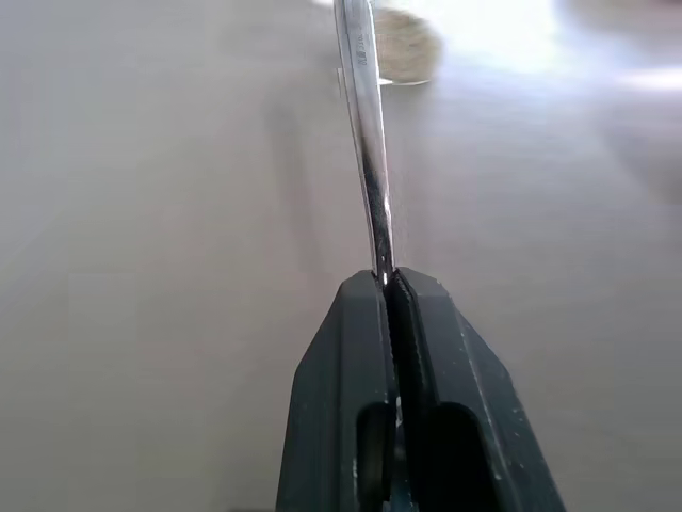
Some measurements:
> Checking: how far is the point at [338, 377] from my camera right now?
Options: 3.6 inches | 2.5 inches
2.5 inches
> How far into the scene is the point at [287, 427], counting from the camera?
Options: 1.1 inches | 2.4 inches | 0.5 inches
2.4 inches
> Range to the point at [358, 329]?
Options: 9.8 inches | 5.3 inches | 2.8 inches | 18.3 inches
2.8 inches
